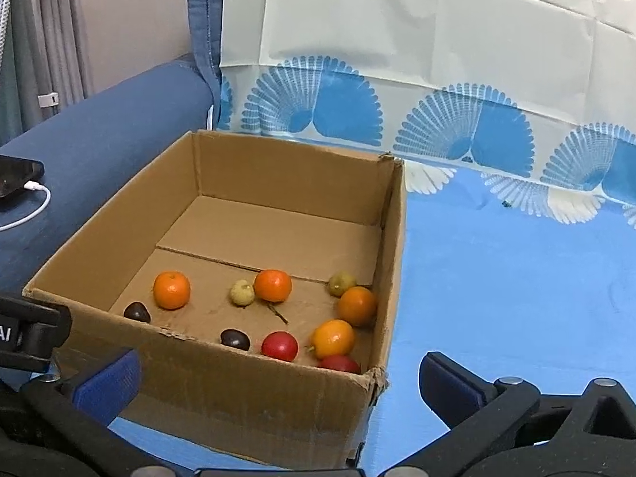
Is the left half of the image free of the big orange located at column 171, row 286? No
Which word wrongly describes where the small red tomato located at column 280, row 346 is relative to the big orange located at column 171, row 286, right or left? Left
